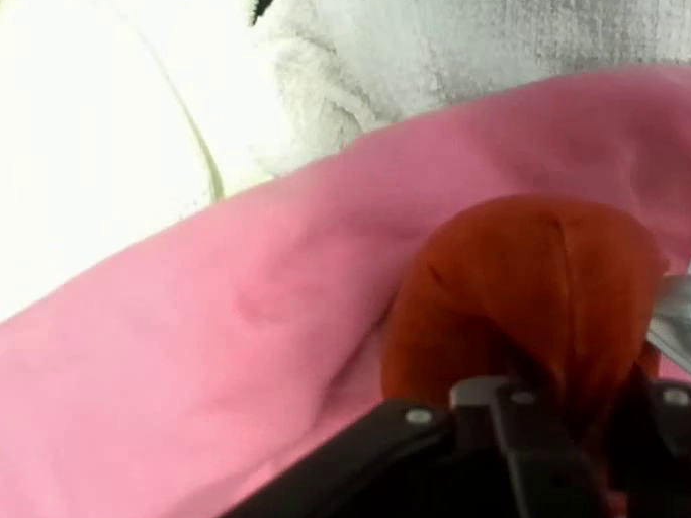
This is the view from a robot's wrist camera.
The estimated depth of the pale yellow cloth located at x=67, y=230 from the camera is 11 inches.
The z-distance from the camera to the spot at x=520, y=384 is 5 inches.
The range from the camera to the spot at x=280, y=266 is 9 inches.
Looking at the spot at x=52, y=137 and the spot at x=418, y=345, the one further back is the spot at x=52, y=137.
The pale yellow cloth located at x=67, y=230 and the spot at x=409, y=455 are 8 inches apart.
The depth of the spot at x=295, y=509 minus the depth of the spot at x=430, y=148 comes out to -5 inches.
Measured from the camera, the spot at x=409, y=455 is 5 inches away.
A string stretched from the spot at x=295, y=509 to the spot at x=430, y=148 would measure 6 inches.
